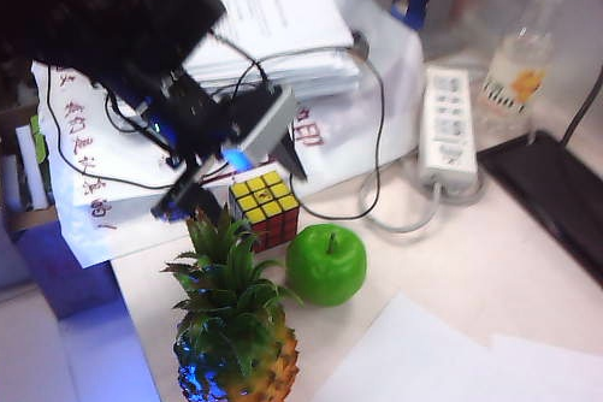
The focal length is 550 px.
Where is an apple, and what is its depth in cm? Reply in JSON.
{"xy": [326, 254], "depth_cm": 52.1}
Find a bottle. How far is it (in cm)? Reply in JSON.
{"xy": [521, 58], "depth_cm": 61.9}
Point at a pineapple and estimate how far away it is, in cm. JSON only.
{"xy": [235, 344], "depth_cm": 36.6}
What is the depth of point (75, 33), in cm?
41.2
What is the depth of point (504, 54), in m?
0.64
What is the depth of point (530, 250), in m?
0.59
